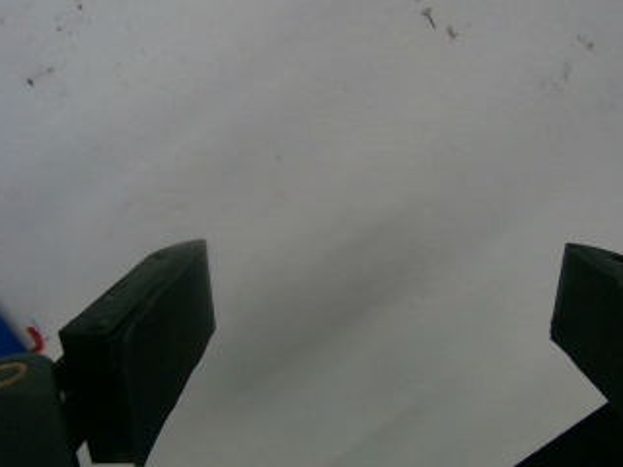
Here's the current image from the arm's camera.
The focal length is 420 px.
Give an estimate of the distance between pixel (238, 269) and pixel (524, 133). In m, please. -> 0.119m.
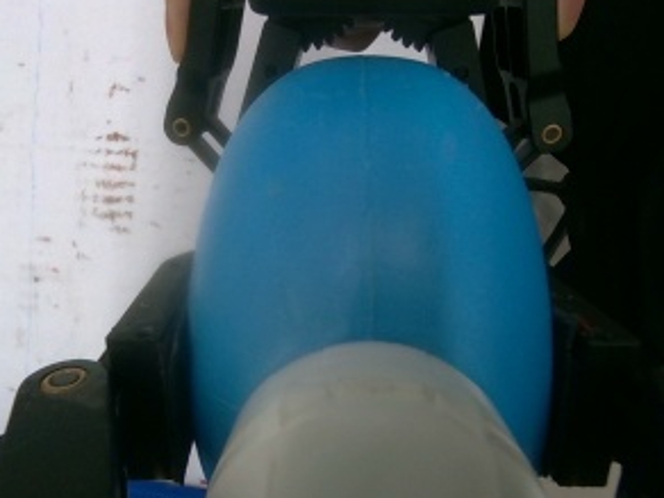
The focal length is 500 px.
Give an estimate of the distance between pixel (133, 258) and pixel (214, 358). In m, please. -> 0.310m.
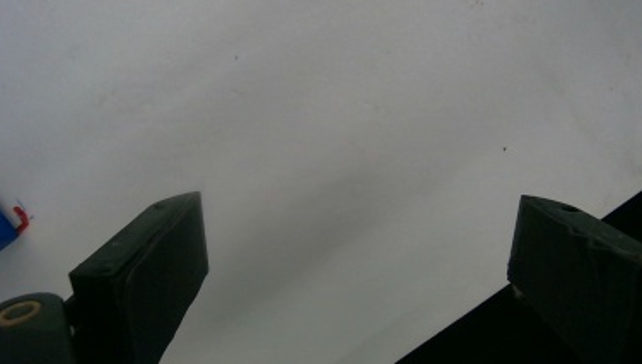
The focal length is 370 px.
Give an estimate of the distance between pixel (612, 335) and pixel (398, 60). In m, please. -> 0.127m.
